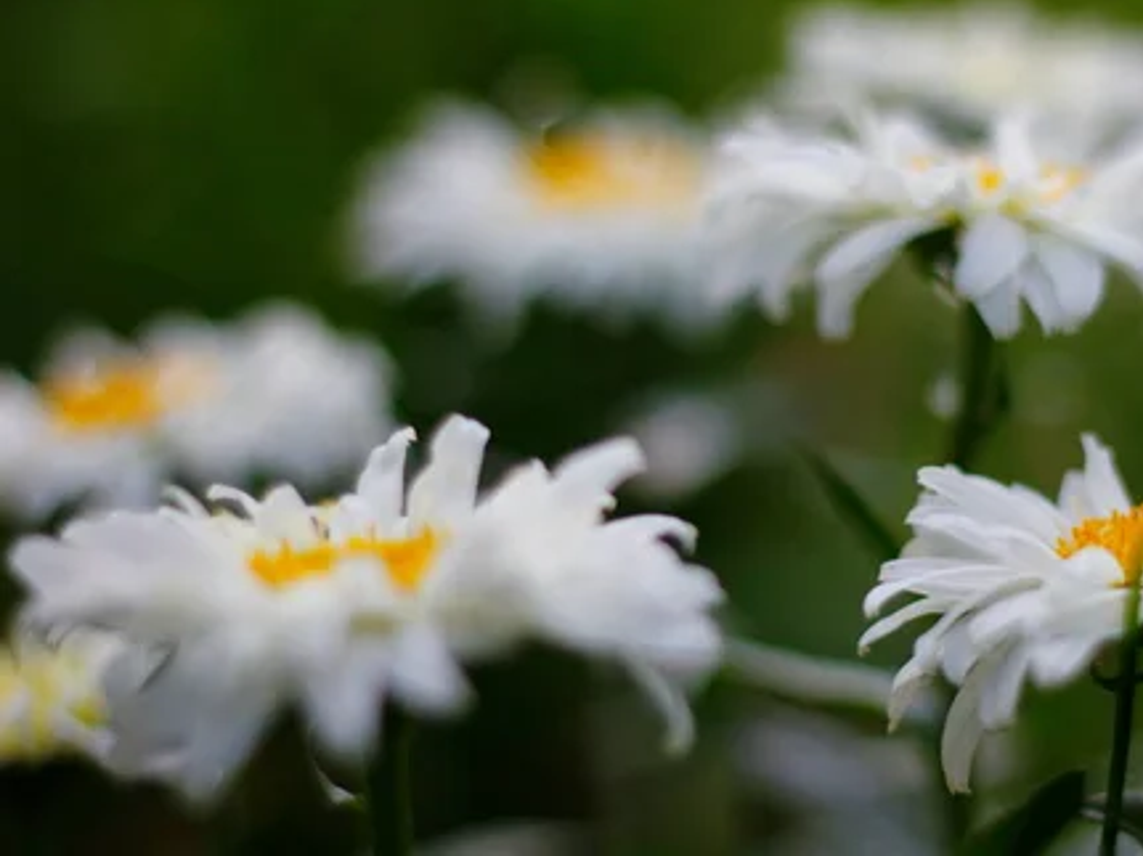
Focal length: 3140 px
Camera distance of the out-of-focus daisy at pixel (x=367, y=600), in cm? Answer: 32.9 centimetres
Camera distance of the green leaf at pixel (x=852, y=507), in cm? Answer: 42.1 centimetres
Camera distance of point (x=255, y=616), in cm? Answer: 32.7 centimetres
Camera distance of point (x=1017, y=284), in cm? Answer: 42.8 centimetres
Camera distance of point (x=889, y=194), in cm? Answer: 44.0 centimetres
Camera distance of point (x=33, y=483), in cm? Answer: 53.6 centimetres
